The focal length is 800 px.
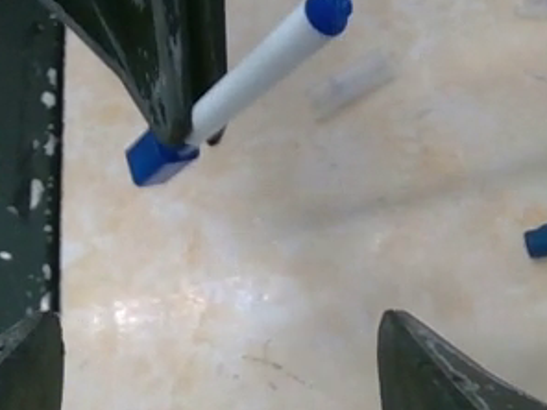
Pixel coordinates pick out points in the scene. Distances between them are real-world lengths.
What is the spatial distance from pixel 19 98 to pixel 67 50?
39 millimetres

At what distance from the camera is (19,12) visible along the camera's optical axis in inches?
18.59

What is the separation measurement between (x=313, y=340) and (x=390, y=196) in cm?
7.2

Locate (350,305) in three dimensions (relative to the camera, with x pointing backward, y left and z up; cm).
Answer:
(-32.4, -3.1, -4.1)

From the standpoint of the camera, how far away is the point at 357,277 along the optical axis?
1.081 ft

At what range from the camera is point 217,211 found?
36.5 cm

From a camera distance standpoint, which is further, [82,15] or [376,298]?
[376,298]

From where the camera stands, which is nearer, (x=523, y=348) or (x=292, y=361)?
(x=523, y=348)

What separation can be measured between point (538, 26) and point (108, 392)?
25.2 centimetres

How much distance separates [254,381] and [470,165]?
0.129 metres

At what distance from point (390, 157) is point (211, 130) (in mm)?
164

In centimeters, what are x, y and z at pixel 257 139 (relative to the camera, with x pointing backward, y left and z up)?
(-38.0, 0.8, 3.1)

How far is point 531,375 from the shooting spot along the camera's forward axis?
0.292 meters

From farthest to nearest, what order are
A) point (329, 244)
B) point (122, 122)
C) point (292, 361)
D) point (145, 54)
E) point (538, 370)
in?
point (122, 122)
point (329, 244)
point (292, 361)
point (538, 370)
point (145, 54)

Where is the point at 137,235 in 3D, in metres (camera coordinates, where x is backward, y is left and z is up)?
(-0.369, 0.063, -0.014)

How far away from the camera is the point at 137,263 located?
1.186ft

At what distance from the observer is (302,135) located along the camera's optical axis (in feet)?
1.227

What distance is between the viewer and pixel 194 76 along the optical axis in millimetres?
209

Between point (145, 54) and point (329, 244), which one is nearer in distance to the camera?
point (145, 54)

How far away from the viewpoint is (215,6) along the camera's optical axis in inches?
8.27

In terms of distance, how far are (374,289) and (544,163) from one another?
88 millimetres

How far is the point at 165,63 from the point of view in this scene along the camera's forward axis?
20.6cm

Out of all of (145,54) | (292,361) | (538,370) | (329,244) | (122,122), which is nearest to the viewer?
(145,54)
